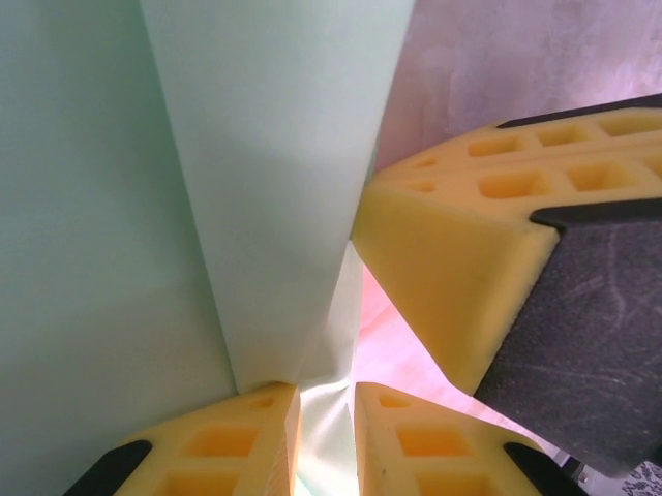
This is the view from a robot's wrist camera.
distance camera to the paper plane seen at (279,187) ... 6.5 centimetres
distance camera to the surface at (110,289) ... 6.0 centimetres
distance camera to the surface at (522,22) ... 10.7 centimetres
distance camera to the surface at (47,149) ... 5.0 centimetres
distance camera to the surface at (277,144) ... 6.1 centimetres
